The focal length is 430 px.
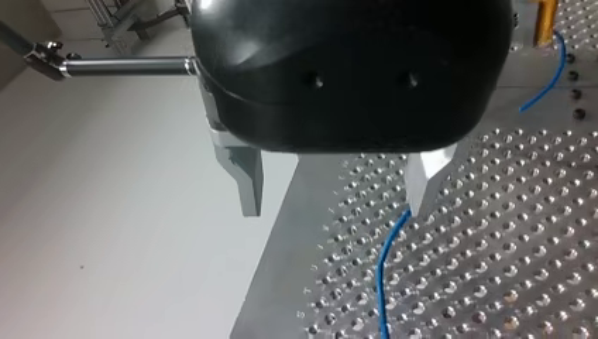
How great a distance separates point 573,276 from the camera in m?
0.30

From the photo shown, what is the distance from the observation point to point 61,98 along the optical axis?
207.4cm

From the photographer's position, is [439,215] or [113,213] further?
[113,213]

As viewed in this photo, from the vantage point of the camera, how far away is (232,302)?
116.6cm

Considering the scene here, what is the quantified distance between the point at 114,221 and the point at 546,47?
53.49 inches

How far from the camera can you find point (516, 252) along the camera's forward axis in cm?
32.0

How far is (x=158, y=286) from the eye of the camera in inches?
48.81

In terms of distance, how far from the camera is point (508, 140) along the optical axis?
0.40 metres

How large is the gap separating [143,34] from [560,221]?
2328 mm

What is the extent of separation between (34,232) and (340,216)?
4.860 ft

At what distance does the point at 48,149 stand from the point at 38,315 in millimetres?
823

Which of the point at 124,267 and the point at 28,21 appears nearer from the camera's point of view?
the point at 124,267

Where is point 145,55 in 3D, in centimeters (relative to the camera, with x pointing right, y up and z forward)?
(-78.5, 61.9, 216.2)

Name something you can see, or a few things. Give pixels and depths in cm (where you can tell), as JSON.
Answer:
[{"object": "blue cable", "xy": [380, 270]}, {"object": "bench", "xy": [494, 247], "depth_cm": 32.6}]

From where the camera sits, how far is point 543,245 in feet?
1.05

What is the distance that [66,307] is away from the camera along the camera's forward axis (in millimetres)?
1251

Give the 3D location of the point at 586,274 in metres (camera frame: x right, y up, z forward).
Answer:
(0.196, -0.066, 0.298)

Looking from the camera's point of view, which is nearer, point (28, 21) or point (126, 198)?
point (126, 198)
